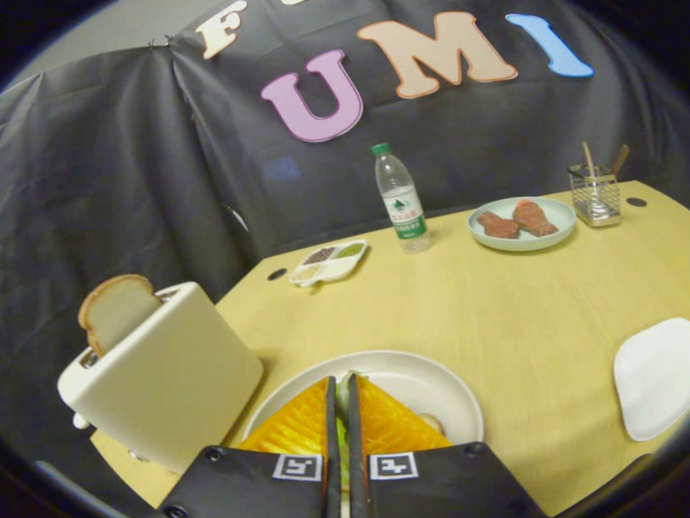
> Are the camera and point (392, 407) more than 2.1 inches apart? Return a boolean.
True
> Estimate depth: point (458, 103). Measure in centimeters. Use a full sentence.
The distance from the camera to point (458, 103) is 60.7 centimeters.
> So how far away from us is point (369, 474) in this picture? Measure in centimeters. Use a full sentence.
Relative to the camera, point (369, 474) sits at a depth of 5.7 centimeters.
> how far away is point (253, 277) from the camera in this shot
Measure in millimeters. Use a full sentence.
The depth of point (253, 277) is 788 millimeters.
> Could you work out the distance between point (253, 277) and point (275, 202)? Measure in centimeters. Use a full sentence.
In the real scene, point (253, 277) and point (275, 202) are separated by 35.1 centimeters, point to point.
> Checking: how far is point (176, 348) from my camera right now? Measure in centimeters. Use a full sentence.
From the lens, point (176, 348) is about 22.6 centimeters away.
